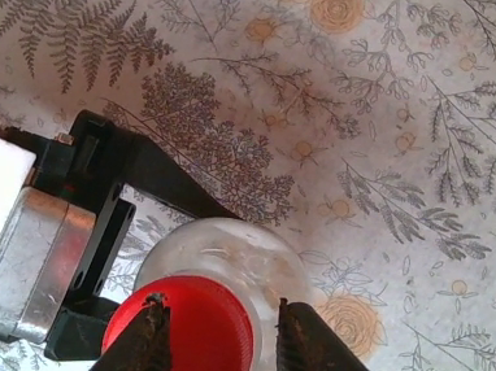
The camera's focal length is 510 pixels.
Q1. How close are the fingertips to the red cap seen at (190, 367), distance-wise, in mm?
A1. 10

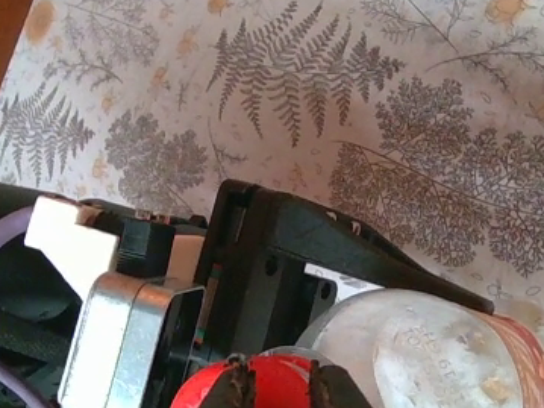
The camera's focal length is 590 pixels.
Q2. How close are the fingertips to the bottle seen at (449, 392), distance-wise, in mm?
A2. 75

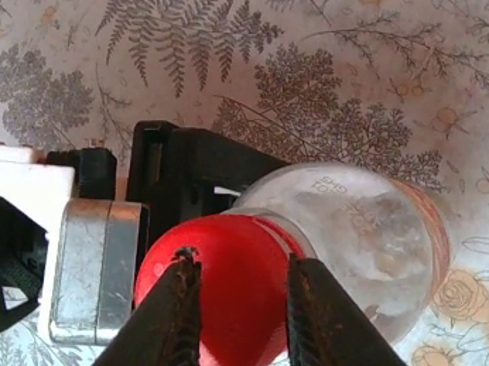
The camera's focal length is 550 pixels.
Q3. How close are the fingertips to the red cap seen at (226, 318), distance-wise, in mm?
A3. 8

